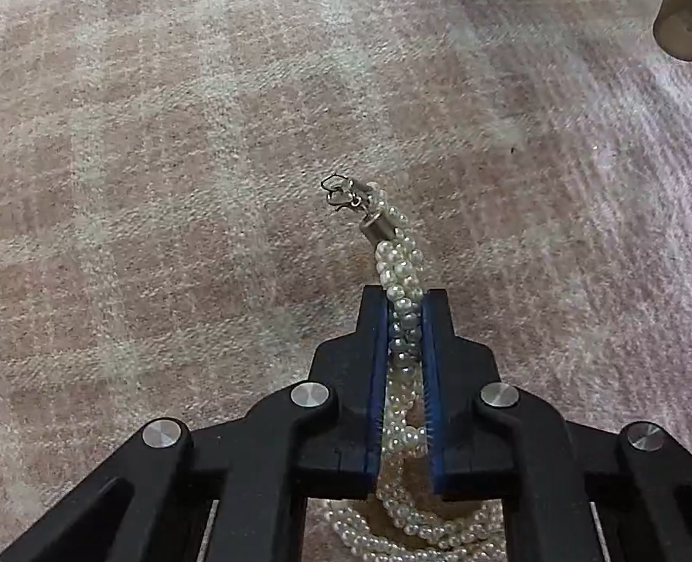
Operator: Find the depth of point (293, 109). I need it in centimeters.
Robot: 14.5 centimeters
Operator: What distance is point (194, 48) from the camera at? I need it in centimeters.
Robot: 14.6 centimeters
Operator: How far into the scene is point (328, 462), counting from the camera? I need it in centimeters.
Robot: 7.2 centimeters
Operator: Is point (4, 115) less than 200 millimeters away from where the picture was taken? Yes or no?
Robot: yes
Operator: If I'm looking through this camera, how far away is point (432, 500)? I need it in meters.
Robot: 0.122 meters
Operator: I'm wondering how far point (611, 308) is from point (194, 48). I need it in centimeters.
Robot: 16.9 centimeters
